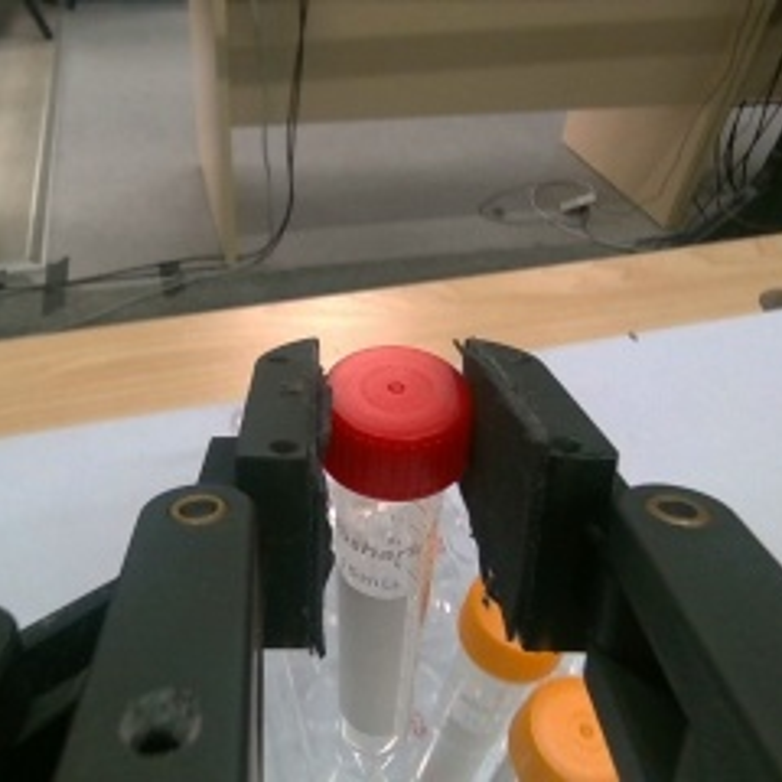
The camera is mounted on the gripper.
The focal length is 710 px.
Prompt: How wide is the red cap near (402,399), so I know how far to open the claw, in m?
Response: 0.019

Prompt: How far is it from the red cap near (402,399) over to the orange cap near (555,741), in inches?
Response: 2.6

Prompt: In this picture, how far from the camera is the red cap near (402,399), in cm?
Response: 10.0

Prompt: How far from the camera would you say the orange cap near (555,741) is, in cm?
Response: 11.7

